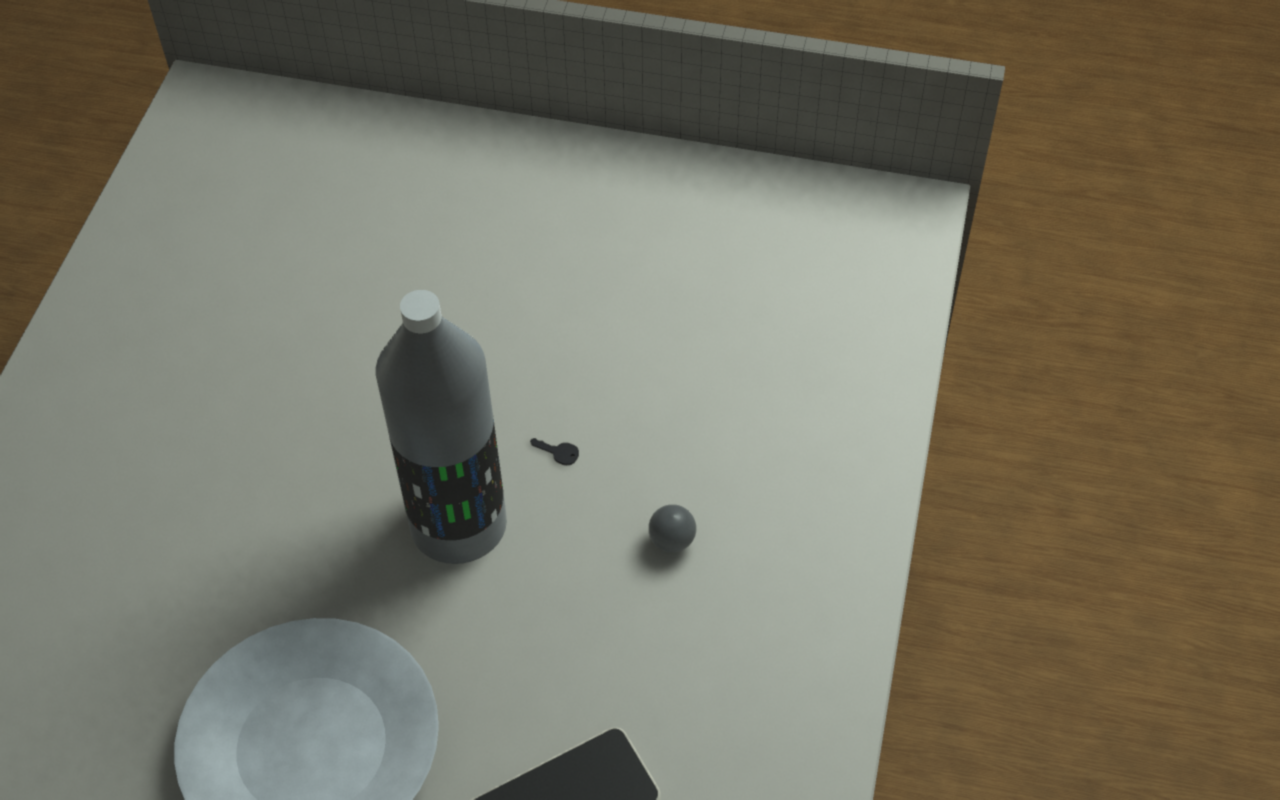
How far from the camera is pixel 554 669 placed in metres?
1.484

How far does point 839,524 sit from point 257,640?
1.710 feet

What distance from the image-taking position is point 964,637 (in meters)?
2.205

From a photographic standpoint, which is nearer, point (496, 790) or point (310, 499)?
point (496, 790)

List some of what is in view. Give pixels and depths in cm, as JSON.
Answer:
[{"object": "key", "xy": [559, 451], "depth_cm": 161.2}, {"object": "bottle", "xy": [442, 433], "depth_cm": 138.4}]

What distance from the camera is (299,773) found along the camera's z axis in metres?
1.426

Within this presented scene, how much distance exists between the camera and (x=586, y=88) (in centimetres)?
182.3

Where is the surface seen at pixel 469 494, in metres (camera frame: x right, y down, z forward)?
(-0.144, 0.080, 1.465)

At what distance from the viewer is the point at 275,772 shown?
1427mm

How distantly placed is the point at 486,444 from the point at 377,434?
227mm

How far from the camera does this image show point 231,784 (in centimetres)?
141.8

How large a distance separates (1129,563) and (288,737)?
1244 mm

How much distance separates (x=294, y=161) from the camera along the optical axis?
1838 millimetres

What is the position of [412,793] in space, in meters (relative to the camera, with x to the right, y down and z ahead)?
(-0.182, 0.316, 1.393)

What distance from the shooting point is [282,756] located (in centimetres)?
143.5

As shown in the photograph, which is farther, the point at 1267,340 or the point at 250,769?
the point at 1267,340

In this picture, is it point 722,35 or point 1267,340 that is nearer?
point 722,35

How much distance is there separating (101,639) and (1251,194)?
1877 millimetres
